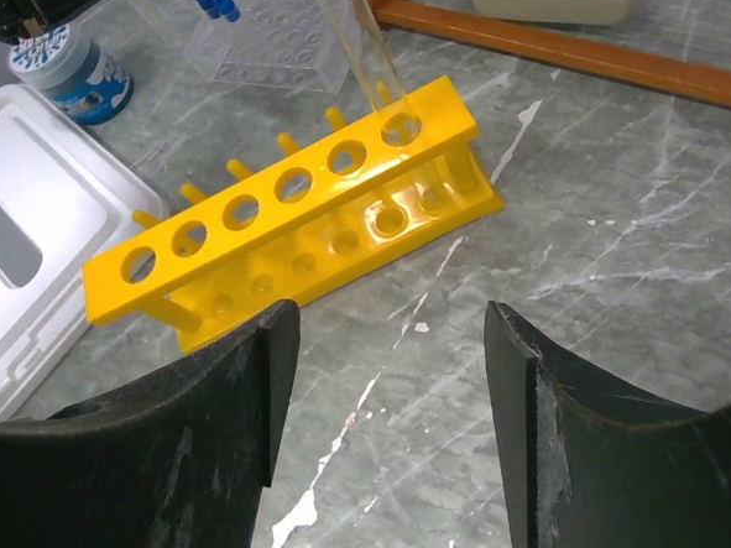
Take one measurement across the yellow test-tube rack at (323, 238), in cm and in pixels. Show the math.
Actual size ~ 22.7 cm
Edges: (88, 318), (477, 128)
Size in pixels = sqrt((477 - 88)**2 + (318 - 128)**2) = 433 px
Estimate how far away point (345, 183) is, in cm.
27.4
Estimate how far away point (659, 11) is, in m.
0.370
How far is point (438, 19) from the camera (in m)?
0.392
